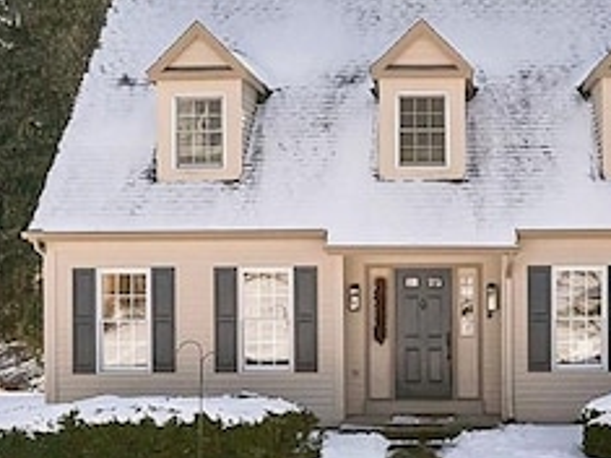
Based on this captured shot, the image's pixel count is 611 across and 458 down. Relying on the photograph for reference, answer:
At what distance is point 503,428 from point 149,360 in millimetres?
5033

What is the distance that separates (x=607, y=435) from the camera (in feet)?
43.5

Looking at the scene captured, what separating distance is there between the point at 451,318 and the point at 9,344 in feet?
68.6

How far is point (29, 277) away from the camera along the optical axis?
103ft

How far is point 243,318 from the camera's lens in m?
16.5

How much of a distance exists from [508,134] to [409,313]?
3.07m

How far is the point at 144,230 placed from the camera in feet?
53.7

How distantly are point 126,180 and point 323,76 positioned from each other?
347 centimetres

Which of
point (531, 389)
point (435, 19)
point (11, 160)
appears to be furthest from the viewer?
point (11, 160)

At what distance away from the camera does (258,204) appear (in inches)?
651

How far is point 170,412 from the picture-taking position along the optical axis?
44.6 ft

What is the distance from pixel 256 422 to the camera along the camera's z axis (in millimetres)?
13365

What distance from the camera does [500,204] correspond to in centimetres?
1618

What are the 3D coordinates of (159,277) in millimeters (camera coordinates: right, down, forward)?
(-2010, 679, 16621)

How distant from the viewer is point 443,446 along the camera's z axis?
47.6ft

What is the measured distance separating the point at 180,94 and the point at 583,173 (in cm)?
589

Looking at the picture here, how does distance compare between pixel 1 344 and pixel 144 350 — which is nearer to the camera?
pixel 144 350

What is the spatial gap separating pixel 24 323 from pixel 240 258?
654 inches

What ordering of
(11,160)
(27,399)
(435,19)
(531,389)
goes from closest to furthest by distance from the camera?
(531,389) → (435,19) → (27,399) → (11,160)

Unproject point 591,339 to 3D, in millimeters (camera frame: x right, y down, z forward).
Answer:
(4011, 1551, 15965)

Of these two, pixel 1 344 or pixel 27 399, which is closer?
pixel 27 399

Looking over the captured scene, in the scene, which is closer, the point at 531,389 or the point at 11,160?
the point at 531,389

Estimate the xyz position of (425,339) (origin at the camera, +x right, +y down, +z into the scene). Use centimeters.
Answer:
(172, 158, 1654)
